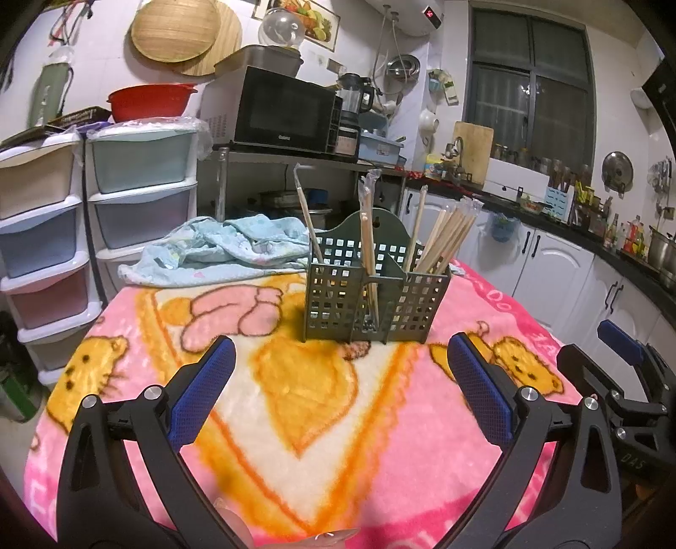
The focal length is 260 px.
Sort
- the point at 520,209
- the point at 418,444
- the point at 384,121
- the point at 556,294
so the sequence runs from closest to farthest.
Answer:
the point at 418,444
the point at 556,294
the point at 520,209
the point at 384,121

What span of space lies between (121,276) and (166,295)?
4.02 inches

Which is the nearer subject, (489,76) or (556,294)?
(556,294)

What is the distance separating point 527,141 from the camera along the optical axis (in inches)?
56.23

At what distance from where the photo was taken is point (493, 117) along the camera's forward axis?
1591 millimetres

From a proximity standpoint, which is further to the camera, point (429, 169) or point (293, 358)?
point (429, 169)

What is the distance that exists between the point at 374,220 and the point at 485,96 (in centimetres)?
221.4

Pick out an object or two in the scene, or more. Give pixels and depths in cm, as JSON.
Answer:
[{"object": "pink cartoon blanket", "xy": [304, 400], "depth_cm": 23.2}, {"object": "crumpled light-blue cloth", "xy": [223, 249], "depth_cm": 45.8}, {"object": "grey-green slotted utensil caddy", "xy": [372, 297], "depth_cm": 31.0}]

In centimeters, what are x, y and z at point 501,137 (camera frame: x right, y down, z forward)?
(131.1, -105.6, 158.2)

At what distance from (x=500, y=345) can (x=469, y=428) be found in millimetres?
194

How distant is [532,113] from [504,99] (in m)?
0.272

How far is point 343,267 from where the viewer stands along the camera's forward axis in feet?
0.929

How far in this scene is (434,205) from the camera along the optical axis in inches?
56.60

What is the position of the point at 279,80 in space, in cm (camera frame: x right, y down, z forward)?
(-18.4, -60.0, 65.3)

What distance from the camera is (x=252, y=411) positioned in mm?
208

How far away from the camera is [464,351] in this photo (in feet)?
0.303

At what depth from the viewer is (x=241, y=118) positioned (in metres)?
0.634

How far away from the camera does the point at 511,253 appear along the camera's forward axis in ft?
3.938
